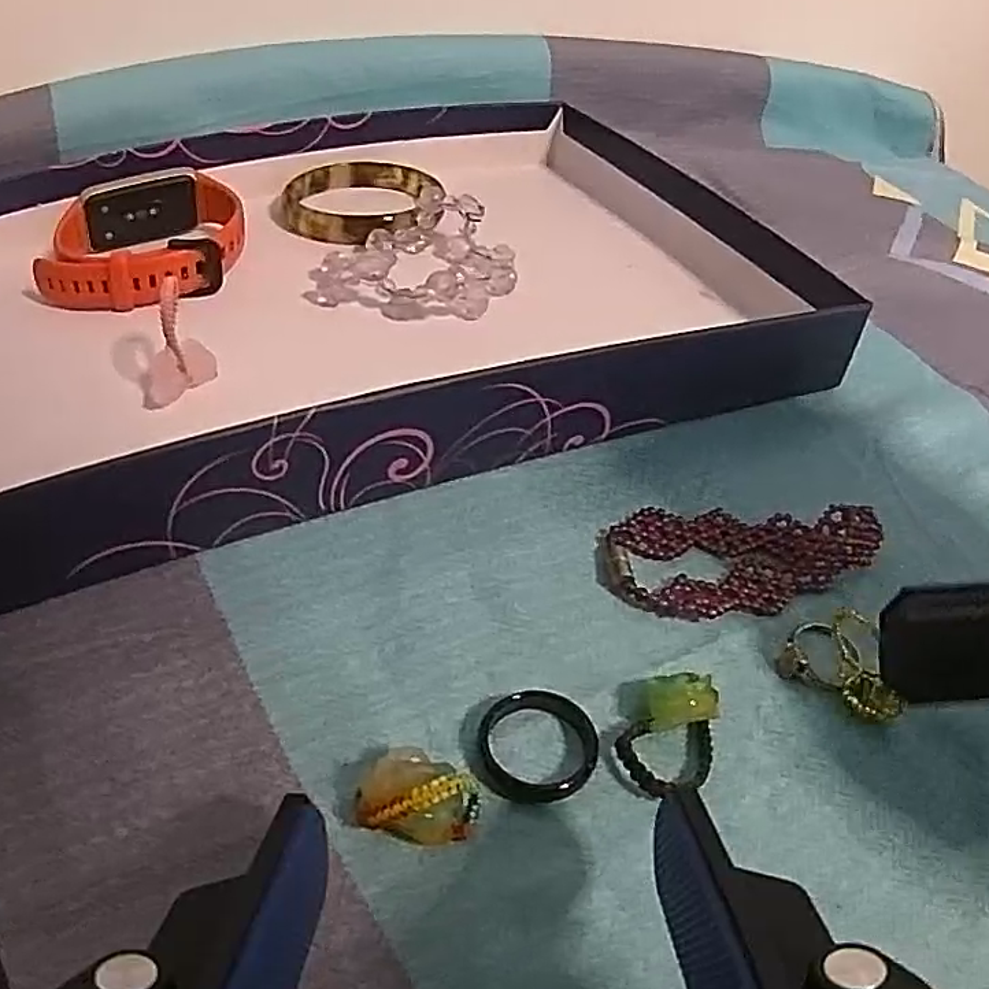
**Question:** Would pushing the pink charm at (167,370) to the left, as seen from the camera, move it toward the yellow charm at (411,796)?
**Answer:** No

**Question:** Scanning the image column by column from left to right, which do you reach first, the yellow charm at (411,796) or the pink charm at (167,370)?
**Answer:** The pink charm

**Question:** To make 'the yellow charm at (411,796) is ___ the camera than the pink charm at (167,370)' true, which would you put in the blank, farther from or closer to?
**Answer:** Closer to

